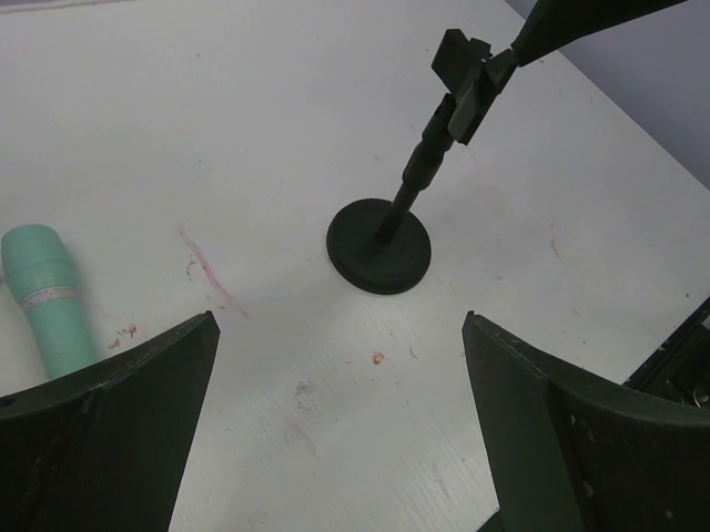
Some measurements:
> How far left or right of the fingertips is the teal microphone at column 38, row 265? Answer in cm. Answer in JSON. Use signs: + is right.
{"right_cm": -23.2}
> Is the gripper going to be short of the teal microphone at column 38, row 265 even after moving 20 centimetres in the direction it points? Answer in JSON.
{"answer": false}
